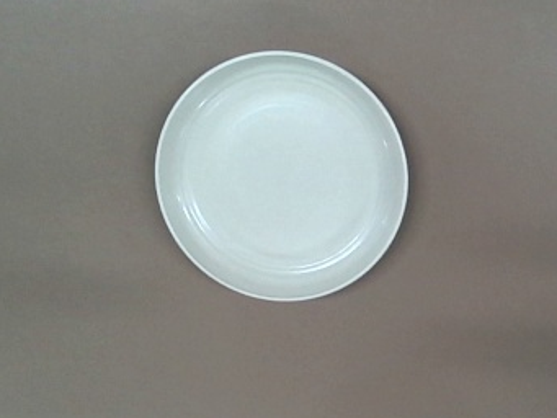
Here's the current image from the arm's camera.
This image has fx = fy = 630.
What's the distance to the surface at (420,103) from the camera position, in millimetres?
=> 501 millimetres
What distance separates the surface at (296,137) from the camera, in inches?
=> 20.3 inches
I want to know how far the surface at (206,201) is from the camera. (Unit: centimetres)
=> 53.8 centimetres
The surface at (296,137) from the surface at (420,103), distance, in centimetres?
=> 10.3 centimetres
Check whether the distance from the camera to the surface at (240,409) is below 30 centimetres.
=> No
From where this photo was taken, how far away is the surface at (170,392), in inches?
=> 23.2 inches
